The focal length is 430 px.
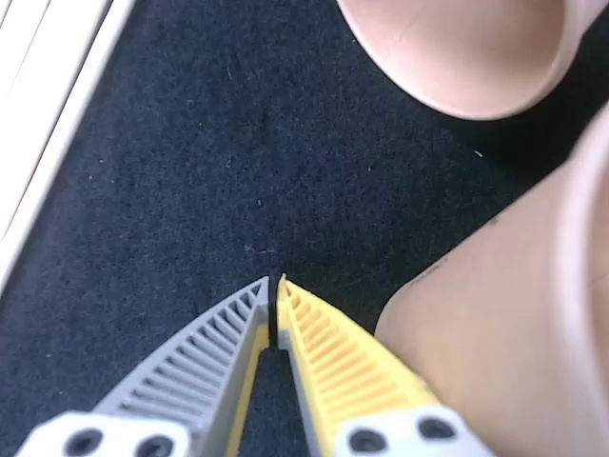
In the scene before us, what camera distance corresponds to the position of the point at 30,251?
140 mm

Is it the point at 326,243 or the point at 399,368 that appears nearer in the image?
the point at 399,368

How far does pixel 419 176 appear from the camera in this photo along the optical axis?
0.139m

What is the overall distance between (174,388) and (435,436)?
1.95 inches

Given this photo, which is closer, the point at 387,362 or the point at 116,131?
the point at 387,362

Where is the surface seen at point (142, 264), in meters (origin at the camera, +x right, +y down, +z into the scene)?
(-0.049, 0.013, 0.139)

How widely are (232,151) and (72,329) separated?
7.6cm

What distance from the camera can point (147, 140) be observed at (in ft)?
0.469

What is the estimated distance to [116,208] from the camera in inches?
5.55

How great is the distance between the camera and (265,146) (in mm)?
142

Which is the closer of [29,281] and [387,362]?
[387,362]

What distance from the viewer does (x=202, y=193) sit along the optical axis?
5.54 inches

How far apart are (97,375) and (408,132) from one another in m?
0.126

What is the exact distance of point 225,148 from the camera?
5.59 inches

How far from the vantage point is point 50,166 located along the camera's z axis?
0.141m

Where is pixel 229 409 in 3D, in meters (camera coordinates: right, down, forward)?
(-0.013, 0.039, 0.090)

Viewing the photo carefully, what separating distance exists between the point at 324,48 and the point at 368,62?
0.016 meters

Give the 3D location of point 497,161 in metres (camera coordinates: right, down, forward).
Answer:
(0.065, -0.020, 0.139)

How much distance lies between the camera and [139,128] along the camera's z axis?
14.3 cm

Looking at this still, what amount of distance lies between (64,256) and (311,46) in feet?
0.349

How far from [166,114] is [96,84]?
1.00 inches
